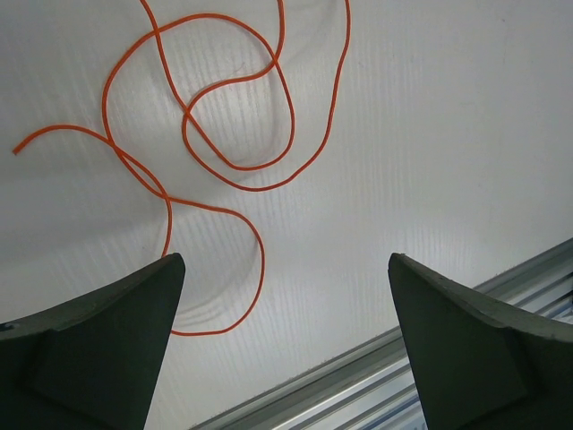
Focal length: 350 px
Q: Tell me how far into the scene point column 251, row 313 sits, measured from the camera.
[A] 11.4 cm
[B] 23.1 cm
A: B
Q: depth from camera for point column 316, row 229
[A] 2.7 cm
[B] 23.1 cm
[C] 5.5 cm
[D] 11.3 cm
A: B
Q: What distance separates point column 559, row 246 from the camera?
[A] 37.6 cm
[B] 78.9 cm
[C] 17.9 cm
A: A
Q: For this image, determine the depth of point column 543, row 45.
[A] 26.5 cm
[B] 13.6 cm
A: A
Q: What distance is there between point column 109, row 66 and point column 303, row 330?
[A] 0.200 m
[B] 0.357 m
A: A
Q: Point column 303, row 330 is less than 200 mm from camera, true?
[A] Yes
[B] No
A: B
